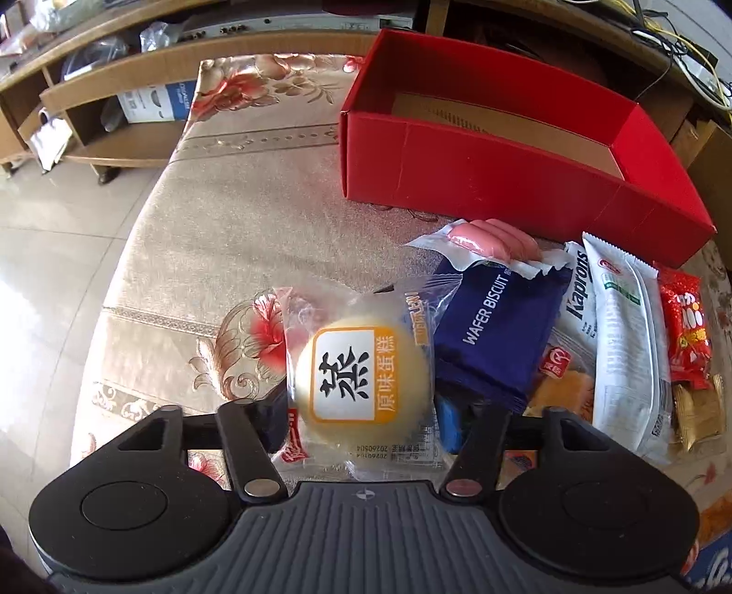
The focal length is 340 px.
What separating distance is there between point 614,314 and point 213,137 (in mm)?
319

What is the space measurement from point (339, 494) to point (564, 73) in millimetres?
371

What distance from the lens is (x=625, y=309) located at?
149mm

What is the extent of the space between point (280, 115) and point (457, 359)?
25.4 cm

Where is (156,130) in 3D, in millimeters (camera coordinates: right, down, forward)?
(-385, -327, 481)

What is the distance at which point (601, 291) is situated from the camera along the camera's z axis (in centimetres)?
15.9

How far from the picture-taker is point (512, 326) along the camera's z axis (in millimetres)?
159

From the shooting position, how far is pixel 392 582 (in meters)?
0.039

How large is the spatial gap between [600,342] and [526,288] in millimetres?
51

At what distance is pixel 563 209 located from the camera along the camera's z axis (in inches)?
7.16

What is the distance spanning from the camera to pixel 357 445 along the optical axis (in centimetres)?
11.2

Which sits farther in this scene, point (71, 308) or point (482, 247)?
point (71, 308)

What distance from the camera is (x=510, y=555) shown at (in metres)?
0.042

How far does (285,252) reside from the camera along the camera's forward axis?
196 mm

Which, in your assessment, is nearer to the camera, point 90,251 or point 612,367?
point 612,367

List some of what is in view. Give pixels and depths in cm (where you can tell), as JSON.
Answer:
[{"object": "clear wrapper", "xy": [361, 375]}, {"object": "open red box", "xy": [503, 151], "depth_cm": 15.8}, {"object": "navy wafer biscuit pack", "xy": [494, 329], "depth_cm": 15.9}, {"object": "floral cloth", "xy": [256, 220], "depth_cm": 20.6}, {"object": "tiled floor", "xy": [59, 238]}]

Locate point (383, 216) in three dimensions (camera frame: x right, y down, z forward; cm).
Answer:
(1.1, -5.8, 21.2)

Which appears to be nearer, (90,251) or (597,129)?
(597,129)
